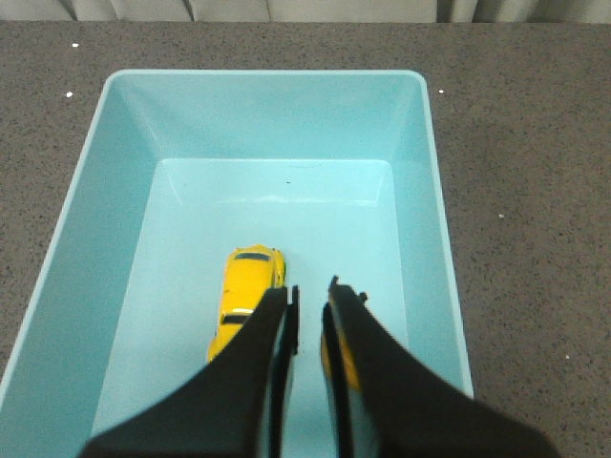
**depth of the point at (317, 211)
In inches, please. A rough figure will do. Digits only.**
16

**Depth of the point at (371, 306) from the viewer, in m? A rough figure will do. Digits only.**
0.37

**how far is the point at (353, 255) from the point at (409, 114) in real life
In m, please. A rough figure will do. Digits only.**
0.12

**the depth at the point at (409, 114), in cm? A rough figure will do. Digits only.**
37

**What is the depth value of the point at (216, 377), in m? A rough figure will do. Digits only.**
0.07

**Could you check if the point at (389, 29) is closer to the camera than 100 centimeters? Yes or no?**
yes

